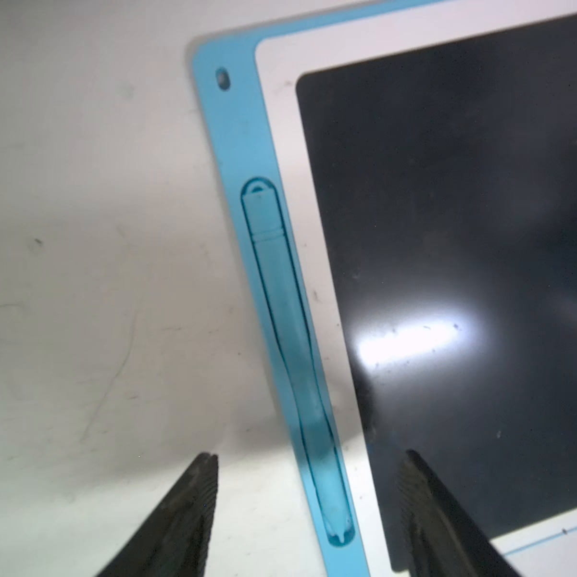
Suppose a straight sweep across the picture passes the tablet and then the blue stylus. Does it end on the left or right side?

Left.

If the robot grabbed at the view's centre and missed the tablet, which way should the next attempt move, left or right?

Right.

